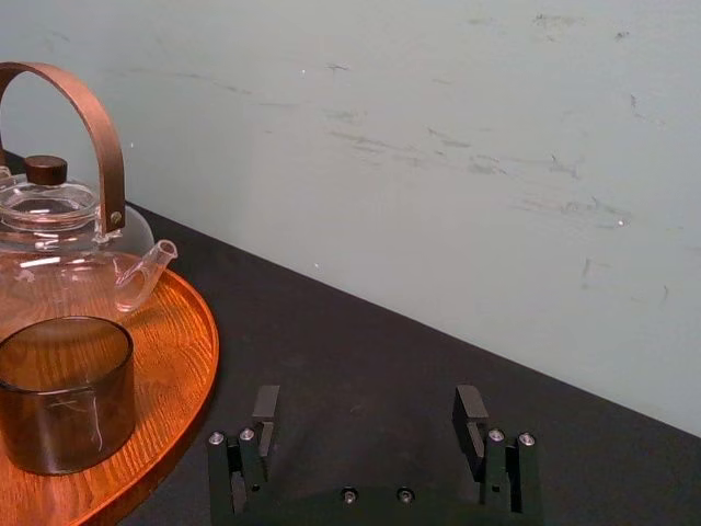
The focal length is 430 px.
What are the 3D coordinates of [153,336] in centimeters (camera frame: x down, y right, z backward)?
(5.5, -16.2, -34.9)

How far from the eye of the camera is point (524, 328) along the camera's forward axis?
0.412 metres

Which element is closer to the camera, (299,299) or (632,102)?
(632,102)

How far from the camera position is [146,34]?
1.595ft

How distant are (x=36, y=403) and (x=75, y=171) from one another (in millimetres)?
529

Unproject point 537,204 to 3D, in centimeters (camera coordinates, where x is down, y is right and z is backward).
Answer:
(-5.6, 15.9, -37.0)

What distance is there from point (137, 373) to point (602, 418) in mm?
380

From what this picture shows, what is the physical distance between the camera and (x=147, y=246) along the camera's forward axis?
0.344 metres

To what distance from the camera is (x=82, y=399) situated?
0.717 ft

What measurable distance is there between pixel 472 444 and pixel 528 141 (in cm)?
28.3

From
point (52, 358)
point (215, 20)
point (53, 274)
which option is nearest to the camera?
point (52, 358)

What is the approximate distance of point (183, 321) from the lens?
37.4 cm

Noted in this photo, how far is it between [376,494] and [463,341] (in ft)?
1.092

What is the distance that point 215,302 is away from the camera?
41.6 centimetres

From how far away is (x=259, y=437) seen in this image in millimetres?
153

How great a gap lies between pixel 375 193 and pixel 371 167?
0.085ft

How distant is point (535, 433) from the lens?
0.337 metres

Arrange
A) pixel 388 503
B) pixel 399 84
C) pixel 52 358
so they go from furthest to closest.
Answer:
pixel 399 84 → pixel 52 358 → pixel 388 503

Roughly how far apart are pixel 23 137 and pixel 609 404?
84.3cm

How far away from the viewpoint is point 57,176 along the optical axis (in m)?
0.307

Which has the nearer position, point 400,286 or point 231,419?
point 231,419

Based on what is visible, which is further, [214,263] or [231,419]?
[214,263]

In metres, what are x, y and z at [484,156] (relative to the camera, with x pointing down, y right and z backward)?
(-0.099, 0.115, -0.375)
